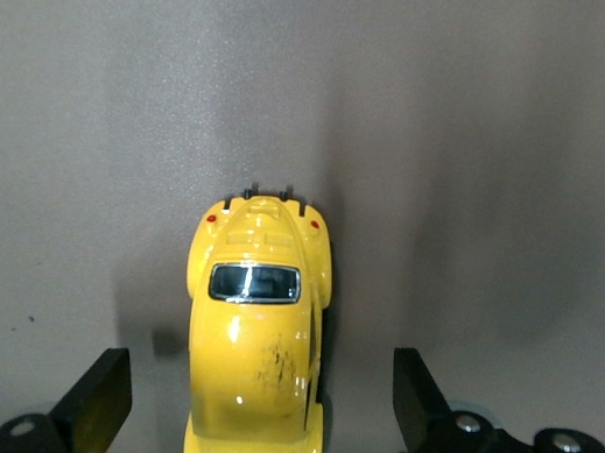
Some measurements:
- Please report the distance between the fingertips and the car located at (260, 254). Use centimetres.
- 5.3 centimetres.
